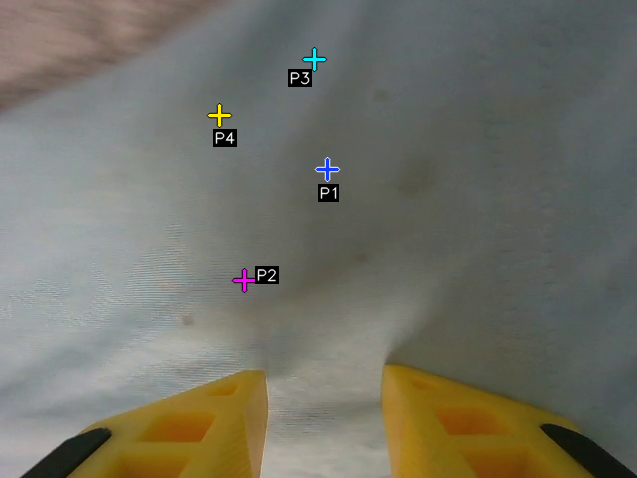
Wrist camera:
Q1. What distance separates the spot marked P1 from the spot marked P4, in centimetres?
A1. 2.4 cm

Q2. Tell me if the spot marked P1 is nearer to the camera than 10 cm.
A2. yes

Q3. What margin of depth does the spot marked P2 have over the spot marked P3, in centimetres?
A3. 2.8 cm

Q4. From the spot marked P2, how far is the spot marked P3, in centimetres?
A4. 5.3 cm

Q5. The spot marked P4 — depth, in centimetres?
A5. 7.7 cm

